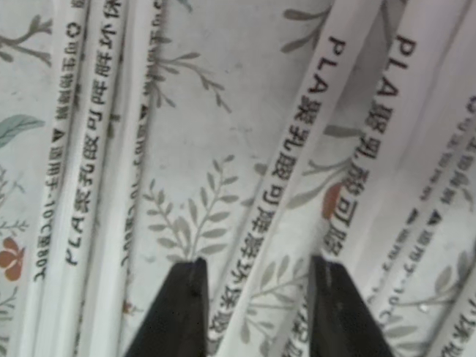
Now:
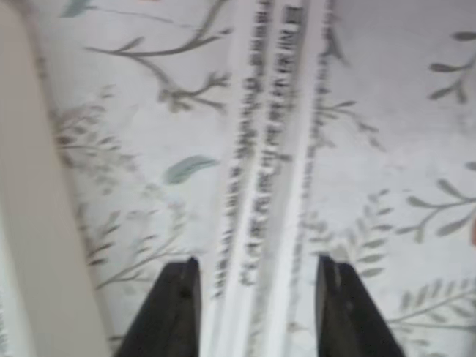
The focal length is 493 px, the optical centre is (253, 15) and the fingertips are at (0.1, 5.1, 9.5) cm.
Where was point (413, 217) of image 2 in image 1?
[259, 187]
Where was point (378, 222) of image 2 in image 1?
[222, 192]
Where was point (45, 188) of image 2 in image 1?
out of view
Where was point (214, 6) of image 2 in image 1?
out of view
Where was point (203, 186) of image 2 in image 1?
[26, 150]
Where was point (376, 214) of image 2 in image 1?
[220, 184]
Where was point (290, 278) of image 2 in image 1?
[121, 255]
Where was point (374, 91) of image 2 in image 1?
[221, 42]
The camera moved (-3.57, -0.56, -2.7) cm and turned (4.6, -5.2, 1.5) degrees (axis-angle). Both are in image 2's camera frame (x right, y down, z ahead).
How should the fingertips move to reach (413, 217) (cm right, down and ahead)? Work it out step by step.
Same point in image 1: (259, 187)
Lens distortion: small
Corrected for the turn = (259, 187) rotated by (-4.6, 5.2, -1.5) degrees = (310, 233)
Disparity in x = 310 - 413 = -103 px
Pixels from centre = 310 - 253 = 57 px
Depth = (focal length · move right - pixels from centre · move ahead) / disparity = (493 · (-3.57) - 57 · (-2.7)) / (-103) = (-1760.01 - (-153.9)) / (-103) = -1606.11 / (-103) = 15.6 cm
Right of the camera ≈ 5.1 cm
Down from the camera ≈ 6.0 cm
From the fingertips = (right, down, depth) - fingertips = (5.1, 6.0, 15.6) - (0.1, 5.1, 9.5) = (5.0, 0.9, 6.1) cm
Between the fingers? no
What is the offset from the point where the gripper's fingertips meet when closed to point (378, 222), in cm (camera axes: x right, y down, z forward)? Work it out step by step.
Same point in image 1: (222, 192)
Lens distortion: small
Corrected for the turn = (222, 192) rotated by (-4.6, 5.2, -1.5) degrees = (272, 238)
Disparity in x = 272 - 378 = -106 px
Pixels from centre = 272 - 253 = 19 px
Depth = (focal length · move right - pixels from centre · move ahead) / disparity = (493 · (-3.57) - 19 · (-2.7)) / (-106) = (-1760.01 - (-51.3)) / (-106) = -1708.71 / (-106) = 16.1 cm
Right of the camera ≈ 4.1 cm
Down from the camera ≈ 6.3 cm
From the fingertips = (right, down, depth) - fingertips = (4.1, 6.3, 16.1) - (0.1, 5.1, 9.5) = (4.0, 1.2, 6.6) cm
Between the fingers? no
